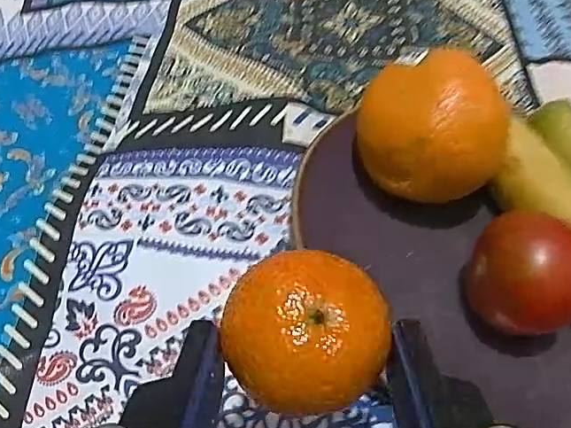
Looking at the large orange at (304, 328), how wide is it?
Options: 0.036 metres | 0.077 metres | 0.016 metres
0.036 metres
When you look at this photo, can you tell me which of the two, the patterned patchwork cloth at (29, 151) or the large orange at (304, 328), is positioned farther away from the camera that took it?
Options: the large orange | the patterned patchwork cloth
the patterned patchwork cloth
